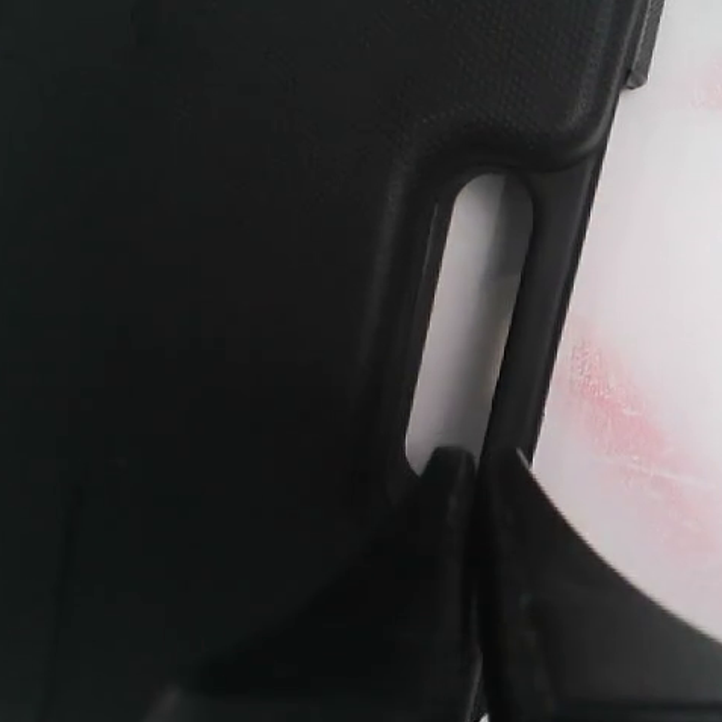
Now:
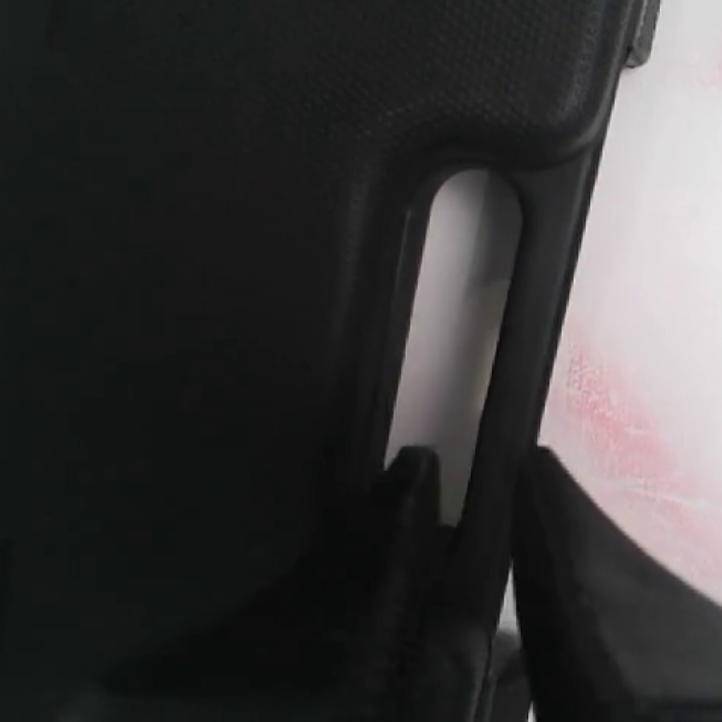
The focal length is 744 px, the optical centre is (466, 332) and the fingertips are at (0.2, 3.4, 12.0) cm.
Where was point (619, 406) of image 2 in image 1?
[617, 389]
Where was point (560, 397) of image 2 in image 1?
[564, 380]
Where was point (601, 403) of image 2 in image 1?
[601, 386]
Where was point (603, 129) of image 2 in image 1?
[604, 138]
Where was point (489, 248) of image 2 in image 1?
[504, 244]
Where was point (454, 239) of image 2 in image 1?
[473, 236]
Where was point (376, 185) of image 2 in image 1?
[409, 181]
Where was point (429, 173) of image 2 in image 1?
[453, 175]
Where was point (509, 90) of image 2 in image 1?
[525, 102]
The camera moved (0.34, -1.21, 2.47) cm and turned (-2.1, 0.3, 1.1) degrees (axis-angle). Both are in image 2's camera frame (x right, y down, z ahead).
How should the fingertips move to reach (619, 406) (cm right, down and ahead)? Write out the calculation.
Same point in image 1: (617, 389)
Lens distortion: small
With the camera's turn undone = (617, 389) rotated by (2.1, -0.3, -1.1) degrees = (613, 359)
Disparity in y = 359 - 406 = -47 px
Pixels from centre = 359 - 332 = 27 px
Depth = (focal length * move down - pixels from centre * move ahead) / disparity = (744 * (-1.21) - 27 * 2.47) / (-47) = (-900.24 - 66.69) / (-47) = -966.93 / (-47) = 20.6 cm
Right of the camera = (x - centre x) * depth / focal length = (619 - 466) * 20.6 / 744 = 4.2 cm
Down from the camera = (y - centre y) * depth / focal length = (406 - 332) * 20.6 / 744 = 2.0 cm
Offset = (right, down, depth) - fingertips = (4.2, 2.0, 20.6) - (0.2, 3.4, 12.0) = (4.0, -1.4, 8.6) cm
Between the fingers? no
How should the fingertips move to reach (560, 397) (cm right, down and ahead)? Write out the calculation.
Same point in image 1: (564, 380)
Lens distortion: small
With the camera's turn undone = (564, 380) rotated by (2.1, -0.3, -1.1) degrees = (561, 351)
Disparity in y = 351 - 397 = -46 px
Pixels from centre = 351 - 332 = 19 px
Depth = (focal length * move down - pixels from centre * move ahead) / disparity = (744 * (-1.21) - 19 * 2.47) / (-46) = (-900.24 - 46.93) / (-46) = -947.17 / (-46) = 20.6 cm
Right of the camera = (x - centre x) * depth / focal length = (560 - 466) * 20.6 / 744 = 2.6 cm
Down from the camera = (y - centre y) * depth / focal length = (397 - 332) * 20.6 / 744 = 1.8 cm
Offset = (right, down, depth) - fingertips = (2.6, 1.8, 20.6) - (0.2, 3.4, 12.0) = (2.4, -1.6, 8.6) cm
Between the fingers? no
